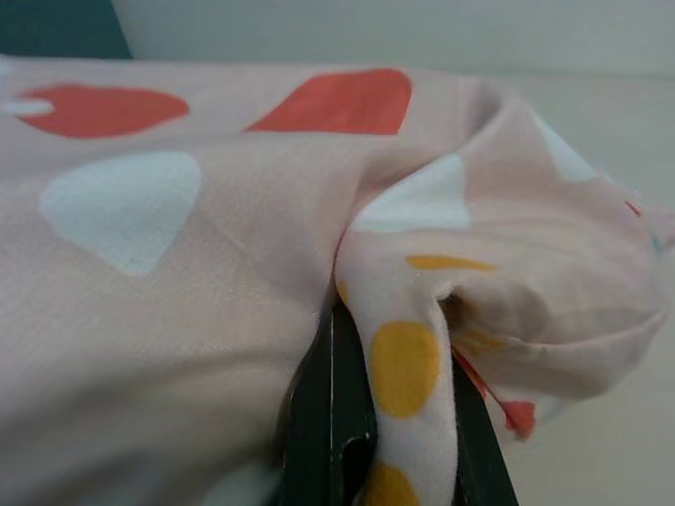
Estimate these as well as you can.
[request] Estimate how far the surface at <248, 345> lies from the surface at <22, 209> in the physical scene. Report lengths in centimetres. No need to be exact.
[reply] The Euclidean distance from the surface at <22, 209> to the surface at <248, 345> measures 4 cm.
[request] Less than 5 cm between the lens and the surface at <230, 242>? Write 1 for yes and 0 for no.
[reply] 0
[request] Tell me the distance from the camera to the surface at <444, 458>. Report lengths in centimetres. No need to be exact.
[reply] The camera is separated from the surface at <444, 458> by 6 cm.
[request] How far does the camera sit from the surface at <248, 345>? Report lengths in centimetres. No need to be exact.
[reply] The estimated depth of the surface at <248, 345> from the camera is 8 cm.
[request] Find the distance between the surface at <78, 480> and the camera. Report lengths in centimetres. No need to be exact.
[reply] The distance from the camera to the surface at <78, 480> is 6 cm.
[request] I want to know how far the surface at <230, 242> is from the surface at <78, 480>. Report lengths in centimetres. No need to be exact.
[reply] The 3D distance between the surface at <230, 242> and the surface at <78, 480> comes to 5 cm.
